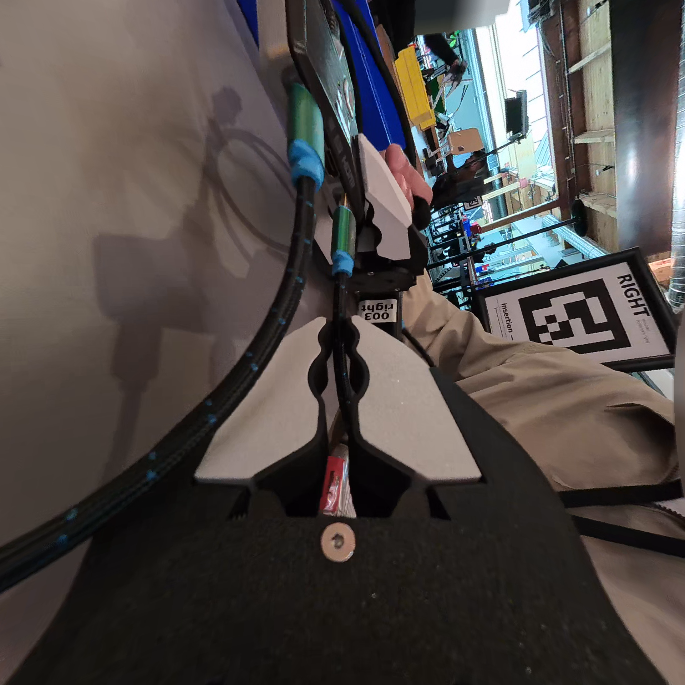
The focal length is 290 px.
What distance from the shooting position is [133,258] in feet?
0.505

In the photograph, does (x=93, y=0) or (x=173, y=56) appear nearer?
(x=93, y=0)

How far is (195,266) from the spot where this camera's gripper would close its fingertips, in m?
0.111

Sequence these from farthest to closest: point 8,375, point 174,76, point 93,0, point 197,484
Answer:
point 174,76, point 93,0, point 8,375, point 197,484

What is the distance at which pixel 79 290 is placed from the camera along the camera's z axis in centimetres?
13.0

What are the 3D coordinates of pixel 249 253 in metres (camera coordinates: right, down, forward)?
(-0.076, -0.073, 0.235)

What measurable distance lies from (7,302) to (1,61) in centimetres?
10.8

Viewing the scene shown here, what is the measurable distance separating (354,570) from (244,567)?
1.7cm

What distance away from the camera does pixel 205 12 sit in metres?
0.252

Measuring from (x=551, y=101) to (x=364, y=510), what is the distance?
22.902ft

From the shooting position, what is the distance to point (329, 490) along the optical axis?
251 mm

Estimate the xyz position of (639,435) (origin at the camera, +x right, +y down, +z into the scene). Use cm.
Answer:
(35.7, 11.2, 34.5)

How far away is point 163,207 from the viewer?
176 millimetres

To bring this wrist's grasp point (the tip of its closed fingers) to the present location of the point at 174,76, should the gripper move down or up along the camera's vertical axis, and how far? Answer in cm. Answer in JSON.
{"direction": "up", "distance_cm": 18.1}

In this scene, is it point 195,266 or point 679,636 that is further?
point 679,636

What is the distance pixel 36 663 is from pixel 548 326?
75.2 centimetres

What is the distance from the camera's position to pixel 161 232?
0.560ft

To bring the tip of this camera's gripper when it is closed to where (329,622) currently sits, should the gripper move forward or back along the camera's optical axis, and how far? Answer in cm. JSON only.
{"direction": "back", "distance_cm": 10.2}

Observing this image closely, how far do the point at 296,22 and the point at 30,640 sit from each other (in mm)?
223

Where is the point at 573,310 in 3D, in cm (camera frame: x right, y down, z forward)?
(48.1, -6.6, 59.8)

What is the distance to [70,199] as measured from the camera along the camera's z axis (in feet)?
0.442

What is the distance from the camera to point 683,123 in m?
2.536

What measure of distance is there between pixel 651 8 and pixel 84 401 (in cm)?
476.3

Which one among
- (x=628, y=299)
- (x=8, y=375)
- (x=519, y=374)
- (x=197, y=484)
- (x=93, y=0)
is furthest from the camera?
(x=628, y=299)

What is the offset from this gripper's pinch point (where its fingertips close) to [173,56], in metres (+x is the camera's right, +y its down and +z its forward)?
(-0.121, -0.198, 0.065)

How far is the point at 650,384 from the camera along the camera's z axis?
3.399m

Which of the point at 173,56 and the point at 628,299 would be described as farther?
the point at 628,299
